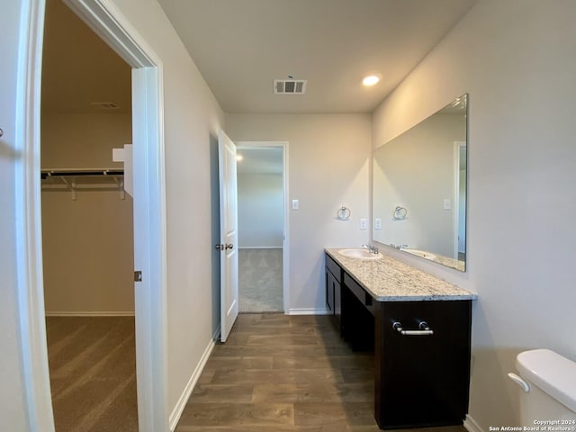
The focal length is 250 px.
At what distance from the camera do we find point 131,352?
222cm

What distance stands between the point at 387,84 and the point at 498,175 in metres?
1.40

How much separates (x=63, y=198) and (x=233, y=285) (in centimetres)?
223

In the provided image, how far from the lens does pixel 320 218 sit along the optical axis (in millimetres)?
2982

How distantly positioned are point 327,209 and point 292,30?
6.06 ft

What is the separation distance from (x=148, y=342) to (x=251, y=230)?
6.22 meters

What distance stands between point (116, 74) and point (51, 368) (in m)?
2.40

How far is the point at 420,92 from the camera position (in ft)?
6.27

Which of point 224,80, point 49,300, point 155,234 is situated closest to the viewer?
point 155,234

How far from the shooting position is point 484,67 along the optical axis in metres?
1.33

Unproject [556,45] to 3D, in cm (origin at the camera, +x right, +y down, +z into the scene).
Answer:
(106, -67, 98)

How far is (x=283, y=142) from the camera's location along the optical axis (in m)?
2.93

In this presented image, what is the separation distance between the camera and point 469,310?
1.43 m

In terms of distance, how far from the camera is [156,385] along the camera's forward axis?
134 centimetres

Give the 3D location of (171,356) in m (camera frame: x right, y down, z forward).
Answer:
(-0.69, 0.84, 1.48)

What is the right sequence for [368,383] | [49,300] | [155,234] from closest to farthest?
[155,234] → [368,383] → [49,300]

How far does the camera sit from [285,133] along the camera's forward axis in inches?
116

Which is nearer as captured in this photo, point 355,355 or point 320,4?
point 320,4

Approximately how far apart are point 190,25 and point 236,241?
2044 mm

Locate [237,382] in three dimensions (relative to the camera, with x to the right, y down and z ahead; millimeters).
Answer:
(-380, 1242, 1862)

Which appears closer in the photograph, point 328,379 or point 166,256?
point 166,256

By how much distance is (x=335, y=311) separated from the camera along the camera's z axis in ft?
8.25

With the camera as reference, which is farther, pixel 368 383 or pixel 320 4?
pixel 368 383
